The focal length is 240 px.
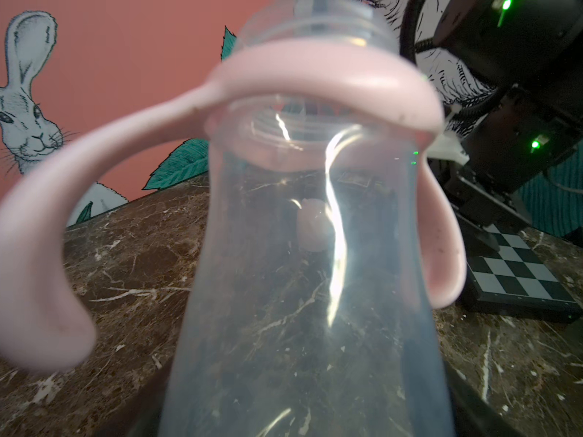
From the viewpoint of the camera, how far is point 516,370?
0.956 ft

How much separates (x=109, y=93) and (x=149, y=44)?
11.0 cm

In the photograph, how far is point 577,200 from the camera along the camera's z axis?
496 millimetres

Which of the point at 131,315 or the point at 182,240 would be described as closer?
the point at 131,315

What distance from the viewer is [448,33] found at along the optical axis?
14.5 centimetres

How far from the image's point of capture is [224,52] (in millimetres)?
553

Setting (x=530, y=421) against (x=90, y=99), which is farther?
(x=90, y=99)

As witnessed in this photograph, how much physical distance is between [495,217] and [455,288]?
0.140 meters

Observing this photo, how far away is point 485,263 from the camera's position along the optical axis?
0.380m

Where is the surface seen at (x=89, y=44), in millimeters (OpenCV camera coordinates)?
(-315, -256, 386)

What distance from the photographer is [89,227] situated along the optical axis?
42.9 cm

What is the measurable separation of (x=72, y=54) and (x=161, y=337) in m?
0.414

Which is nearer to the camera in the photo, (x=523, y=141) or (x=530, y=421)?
(x=523, y=141)

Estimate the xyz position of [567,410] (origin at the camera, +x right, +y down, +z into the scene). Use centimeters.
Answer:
(30.1, 19.7, 26.4)

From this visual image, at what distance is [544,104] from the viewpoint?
5.97 inches

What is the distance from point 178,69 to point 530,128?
0.561 metres

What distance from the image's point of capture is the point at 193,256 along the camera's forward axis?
395mm
